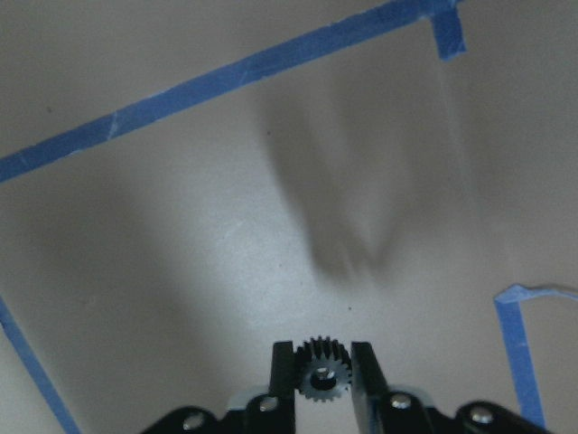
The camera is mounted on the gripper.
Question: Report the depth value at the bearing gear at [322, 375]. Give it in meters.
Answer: It's 0.15 meters away.

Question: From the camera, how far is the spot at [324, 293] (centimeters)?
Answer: 20 centimeters or so.

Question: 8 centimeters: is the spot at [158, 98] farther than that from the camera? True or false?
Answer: true

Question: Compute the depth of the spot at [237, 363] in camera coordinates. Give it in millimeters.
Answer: 213 millimeters.

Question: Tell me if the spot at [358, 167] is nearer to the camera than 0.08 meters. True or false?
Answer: false

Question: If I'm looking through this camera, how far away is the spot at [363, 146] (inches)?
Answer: Somewhere near 7 inches.

